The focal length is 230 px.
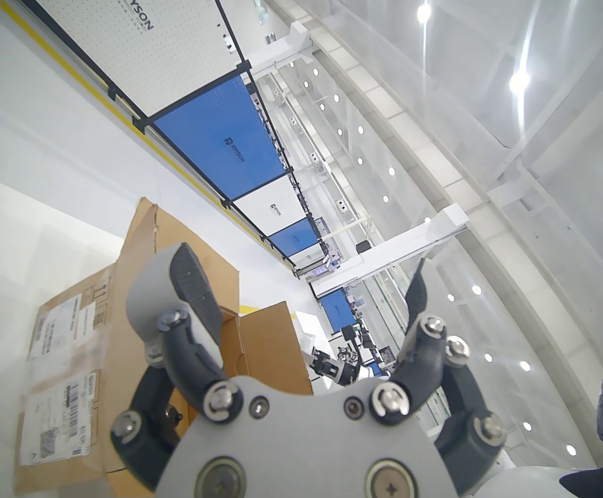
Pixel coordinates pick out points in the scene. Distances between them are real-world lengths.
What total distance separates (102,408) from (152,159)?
2.371 metres

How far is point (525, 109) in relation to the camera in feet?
11.293

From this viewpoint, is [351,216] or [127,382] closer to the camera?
[127,382]

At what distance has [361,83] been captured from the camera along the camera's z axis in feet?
19.660

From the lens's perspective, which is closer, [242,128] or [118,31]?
[118,31]

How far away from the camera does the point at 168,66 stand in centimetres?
171.6

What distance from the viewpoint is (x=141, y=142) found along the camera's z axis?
75.96 inches

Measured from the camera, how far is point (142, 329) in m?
0.080

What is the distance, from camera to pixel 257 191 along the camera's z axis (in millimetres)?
3325

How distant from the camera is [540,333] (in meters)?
4.299

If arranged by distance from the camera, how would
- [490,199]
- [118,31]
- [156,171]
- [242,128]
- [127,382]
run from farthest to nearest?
[490,199] > [242,128] > [156,171] > [118,31] > [127,382]

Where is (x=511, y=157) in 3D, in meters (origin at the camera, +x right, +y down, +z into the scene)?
(3.829, -1.727, 3.990)

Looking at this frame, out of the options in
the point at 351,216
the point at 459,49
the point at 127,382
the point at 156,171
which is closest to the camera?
the point at 127,382

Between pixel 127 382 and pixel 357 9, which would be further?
pixel 357 9

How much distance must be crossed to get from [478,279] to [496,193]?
2.025 metres

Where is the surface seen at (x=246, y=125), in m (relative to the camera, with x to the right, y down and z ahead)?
(-0.660, -1.341, 2.399)

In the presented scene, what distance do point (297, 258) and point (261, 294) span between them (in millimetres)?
2806

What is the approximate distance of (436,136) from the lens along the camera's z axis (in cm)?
528.4

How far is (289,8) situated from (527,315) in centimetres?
1057.8

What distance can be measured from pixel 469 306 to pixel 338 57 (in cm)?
767.6

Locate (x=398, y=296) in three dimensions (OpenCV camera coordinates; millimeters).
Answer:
(2967, 1556, 7299)

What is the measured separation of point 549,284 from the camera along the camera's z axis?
4223 mm

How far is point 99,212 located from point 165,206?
2.253 feet
